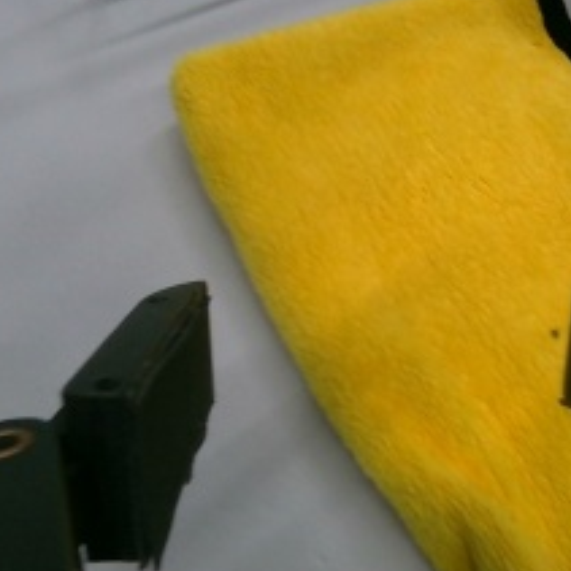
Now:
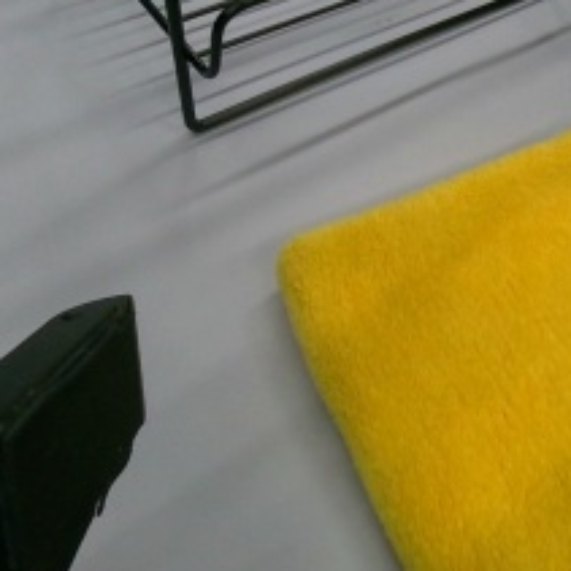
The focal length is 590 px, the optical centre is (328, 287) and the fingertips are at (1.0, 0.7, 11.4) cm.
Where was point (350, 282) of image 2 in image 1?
[237, 94]
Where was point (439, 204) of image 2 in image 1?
[326, 30]
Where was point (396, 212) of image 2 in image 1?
[283, 34]
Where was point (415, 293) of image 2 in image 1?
[300, 107]
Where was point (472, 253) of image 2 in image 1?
[358, 76]
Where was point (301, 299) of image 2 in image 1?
[189, 107]
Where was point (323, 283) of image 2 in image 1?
[210, 93]
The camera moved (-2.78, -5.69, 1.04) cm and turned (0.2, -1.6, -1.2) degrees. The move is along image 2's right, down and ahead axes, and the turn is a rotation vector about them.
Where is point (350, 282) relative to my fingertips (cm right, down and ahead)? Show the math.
Same point in image 1: (237, 94)
Lens distortion: small
With the camera's turn undone = (237, 94) rotated by (-0.2, 1.6, 1.2) degrees = (258, 95)
Disparity in y = 95 − 282 = -187 px
Pixels from centre = 95 − 287 = -192 px
Depth = (focal length × move down − pixels from centre × move ahead) ÷ disparity = (590 × (-5.69) − (-192) × 1.04) ÷ (-187) = (-3357.1 − (-199.68)) ÷ (-187) = -3157.42 ÷ (-187) = 16.9 cm
Right of the camera = (x − centre x) × depth ÷ focal length = (350 − 328) × 16.9 ÷ 590 = 0.6 cm
Down from the camera = (y − centre y) × depth ÷ focal length = (282 − 287) × 16.9 ÷ 590 = -0.1 cm
Offset = (right, down, depth) − fingertips = (0.6, -0.1, 16.9) − (1.0, 0.7, 11.4) = (-0.4, -0.8, 5.5) cm
Between the fingers? no
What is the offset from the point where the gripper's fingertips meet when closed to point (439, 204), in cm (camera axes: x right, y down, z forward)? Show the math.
Same point in image 1: (326, 30)
Lens distortion: small
With the camera's turn undone = (326, 30) rotated by (-0.2, 1.6, 1.2) degrees = (348, 33)
Disparity in y = 33 − 204 = -171 px
Pixels from centre = 33 − 287 = -254 px
Depth = (focal length × move down − pixels from centre × move ahead) ÷ disparity = (590 × (-5.69) − (-254) × 1.04) ÷ (-171) = (-3357.1 − (-264.16)) ÷ (-171) = -3092.94 ÷ (-171) = 18.1 cm
Right of the camera = (x − centre x) × depth ÷ focal length = (439 − 328) × 18.1 ÷ 590 = 3.4 cm
Down from the camera = (y − centre y) × depth ÷ focal length = (204 − 287) × 18.1 ÷ 590 = -2.5 cm
Offset = (right, down, depth) − fingertips = (3.4, -2.5, 18.1) − (1.0, 0.7, 11.4) = (2.4, -3.2, 6.7) cm
Between the fingers? no
